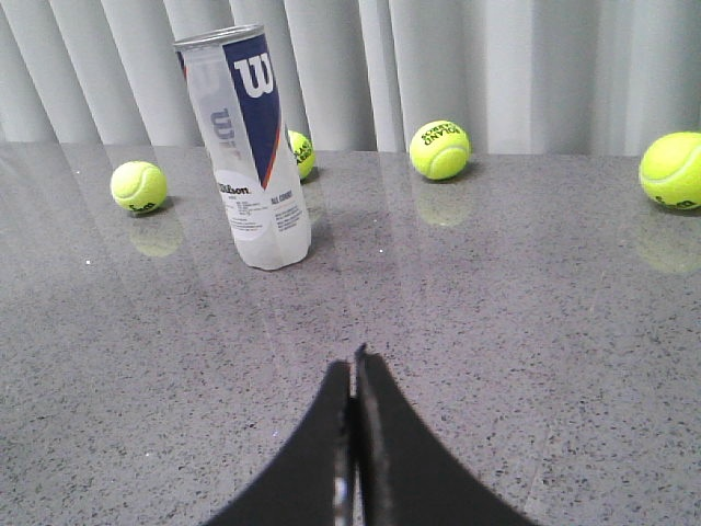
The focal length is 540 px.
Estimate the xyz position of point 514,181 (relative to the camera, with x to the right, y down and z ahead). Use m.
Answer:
(0.185, -0.076, 0.600)

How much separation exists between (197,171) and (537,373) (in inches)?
25.04

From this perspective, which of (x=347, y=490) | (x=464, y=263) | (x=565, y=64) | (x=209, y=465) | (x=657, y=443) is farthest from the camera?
(x=565, y=64)

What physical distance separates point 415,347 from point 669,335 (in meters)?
0.160

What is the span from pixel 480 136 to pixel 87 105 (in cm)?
78.3

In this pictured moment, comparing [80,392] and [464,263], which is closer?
[80,392]

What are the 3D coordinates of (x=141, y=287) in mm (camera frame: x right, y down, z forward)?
(-199, 36, 525)

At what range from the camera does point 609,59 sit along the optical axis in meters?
0.595

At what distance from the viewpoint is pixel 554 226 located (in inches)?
19.54

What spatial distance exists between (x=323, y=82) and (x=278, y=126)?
1.108 ft

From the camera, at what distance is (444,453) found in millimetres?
77

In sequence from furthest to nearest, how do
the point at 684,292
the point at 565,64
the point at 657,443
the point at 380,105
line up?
the point at 380,105, the point at 565,64, the point at 684,292, the point at 657,443

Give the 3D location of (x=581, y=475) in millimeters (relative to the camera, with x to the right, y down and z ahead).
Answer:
(116, 111, 269)

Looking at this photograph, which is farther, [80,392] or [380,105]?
[380,105]

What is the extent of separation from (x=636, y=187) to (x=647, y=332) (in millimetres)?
237

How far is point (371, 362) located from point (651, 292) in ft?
1.147

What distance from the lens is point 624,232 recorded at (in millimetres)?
464

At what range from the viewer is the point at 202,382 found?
38.1 centimetres

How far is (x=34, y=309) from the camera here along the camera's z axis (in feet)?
1.711

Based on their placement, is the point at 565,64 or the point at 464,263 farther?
the point at 565,64

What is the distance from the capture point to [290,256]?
50.6 centimetres

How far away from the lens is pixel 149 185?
2.229 feet

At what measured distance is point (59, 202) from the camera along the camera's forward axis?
809 millimetres
